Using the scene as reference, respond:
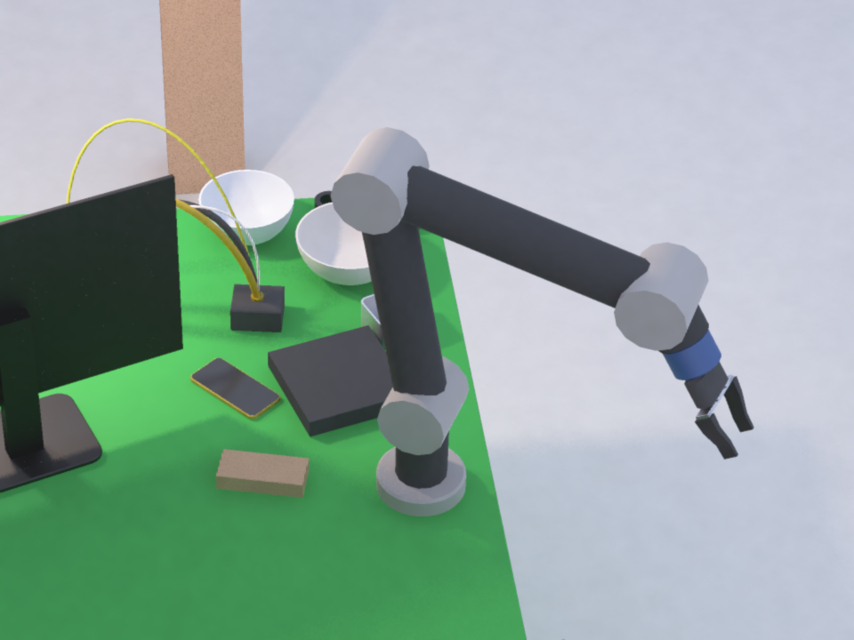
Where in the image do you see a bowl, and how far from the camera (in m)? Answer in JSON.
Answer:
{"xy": [251, 203], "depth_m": 4.423}

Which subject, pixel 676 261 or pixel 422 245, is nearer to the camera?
pixel 676 261

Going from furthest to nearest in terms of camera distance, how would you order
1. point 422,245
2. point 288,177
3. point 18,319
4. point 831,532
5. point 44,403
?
point 288,177 → point 831,532 → point 422,245 → point 44,403 → point 18,319

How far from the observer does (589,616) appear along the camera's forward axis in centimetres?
471.8

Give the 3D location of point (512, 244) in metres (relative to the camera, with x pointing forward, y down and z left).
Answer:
(3.527, -0.105, -0.119)

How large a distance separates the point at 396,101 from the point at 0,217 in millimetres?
1706

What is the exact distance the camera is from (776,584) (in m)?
4.792

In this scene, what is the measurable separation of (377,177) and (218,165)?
215.7 centimetres

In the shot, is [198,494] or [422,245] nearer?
[198,494]

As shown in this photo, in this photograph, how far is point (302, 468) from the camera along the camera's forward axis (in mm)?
3910

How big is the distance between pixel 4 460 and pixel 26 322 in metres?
0.269

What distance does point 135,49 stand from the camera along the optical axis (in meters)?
6.076

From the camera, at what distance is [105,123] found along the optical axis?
5848 millimetres

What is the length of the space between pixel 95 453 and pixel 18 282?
336 millimetres

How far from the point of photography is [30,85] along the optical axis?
5.952 metres

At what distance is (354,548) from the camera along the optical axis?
12.538ft

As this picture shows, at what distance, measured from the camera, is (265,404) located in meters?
4.045

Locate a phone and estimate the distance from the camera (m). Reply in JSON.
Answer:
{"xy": [235, 388], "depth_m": 4.072}

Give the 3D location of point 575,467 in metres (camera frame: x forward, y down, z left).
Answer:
(5.020, 0.291, -0.292)
